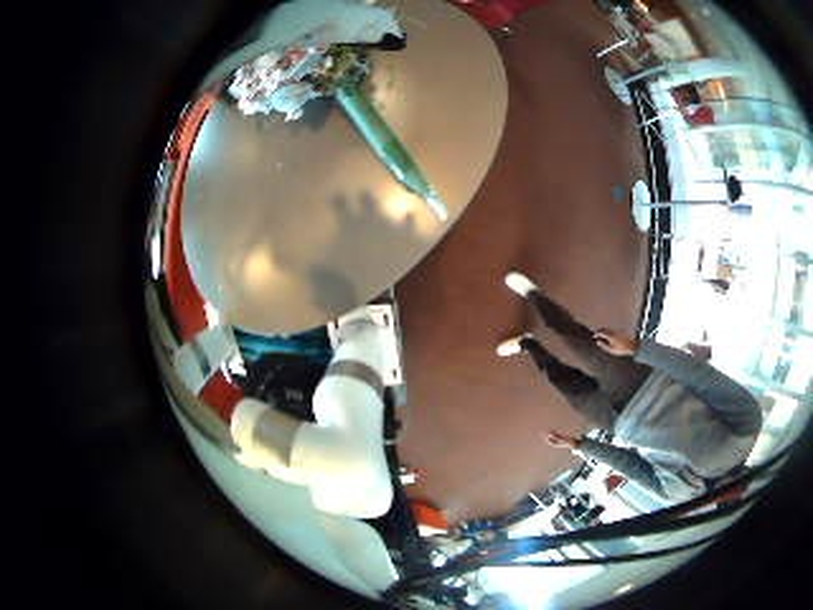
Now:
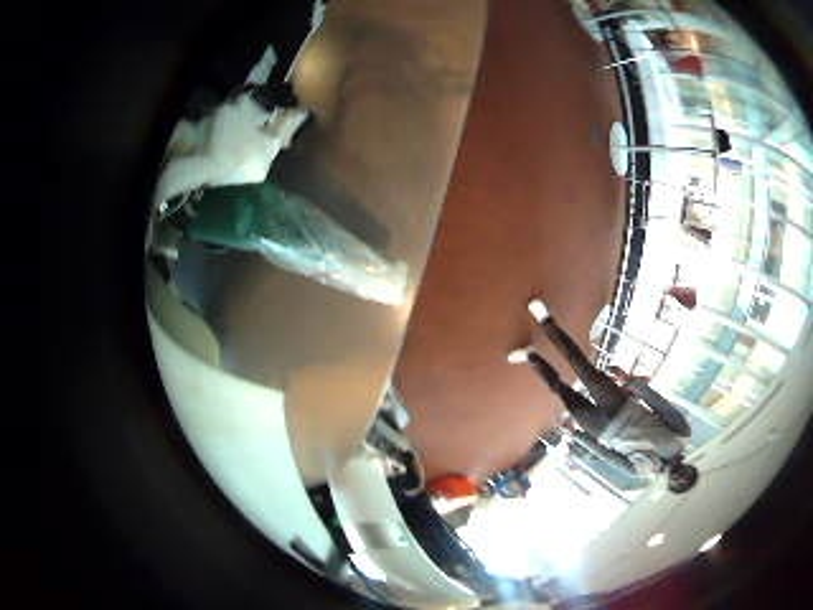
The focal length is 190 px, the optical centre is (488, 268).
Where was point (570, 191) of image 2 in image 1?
[590, 239]
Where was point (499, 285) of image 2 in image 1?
[516, 310]
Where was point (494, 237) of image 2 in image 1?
[518, 266]
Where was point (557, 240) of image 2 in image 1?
[575, 280]
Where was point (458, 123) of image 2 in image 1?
[491, 156]
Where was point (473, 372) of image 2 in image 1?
[477, 391]
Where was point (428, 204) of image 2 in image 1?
[480, 173]
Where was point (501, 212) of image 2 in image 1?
[527, 246]
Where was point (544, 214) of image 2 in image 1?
[565, 255]
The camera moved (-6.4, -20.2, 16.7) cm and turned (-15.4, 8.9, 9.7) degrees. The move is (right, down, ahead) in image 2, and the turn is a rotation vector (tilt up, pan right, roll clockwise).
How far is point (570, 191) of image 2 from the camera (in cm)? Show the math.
Match in image 1: (590, 239)
Lens distortion: too large to triangulate
Depth by eye ≈ 135.2 cm
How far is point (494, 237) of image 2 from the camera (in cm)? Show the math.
Match in image 1: (518, 266)
Lens distortion: small
Without the rotation = (518, 266) rotated by (15.4, -8.9, -9.7) degrees = (484, 211)
Shift in y = 211 - 237 = -26 px
Pixels from centre = 211 - 268 = -57 px
Depth = (focal length * move down - pixels from centre * move ahead) / shift = (190 * (-20.2) - (-57) * 16.7) / (-26) = (-3838 - (-951.9)) / (-26) = -2886.1 / (-26) = 111.0 cm
